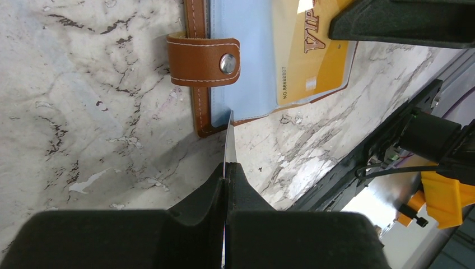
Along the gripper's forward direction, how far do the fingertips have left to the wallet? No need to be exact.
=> 5 centimetres
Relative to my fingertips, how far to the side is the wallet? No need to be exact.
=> right: 2 centimetres
